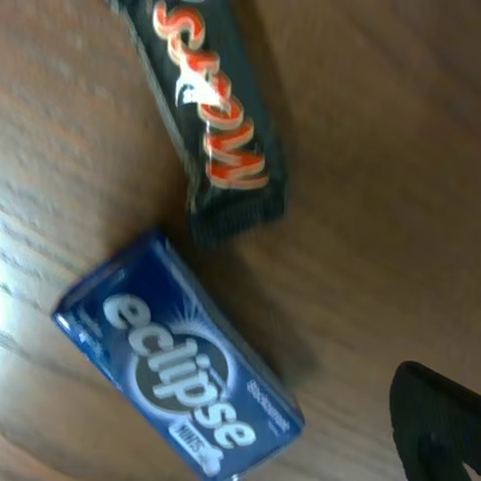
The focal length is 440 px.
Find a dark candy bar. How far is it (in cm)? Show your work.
Pixel: (185, 31)
Endpoints: (166, 121), (256, 89)
Apparent span = √((256 - 166)² + (121 - 89)²) = 96 px
True span ≈ 2.5 cm
Distance from the camera = focal length · true span / apparent span = 440 · 2.5 / 96 = 11.5 cm
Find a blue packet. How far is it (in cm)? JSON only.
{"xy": [139, 315], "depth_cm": 12.0}
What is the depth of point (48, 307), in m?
0.14
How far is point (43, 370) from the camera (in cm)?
14.8
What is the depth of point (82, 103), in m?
0.12
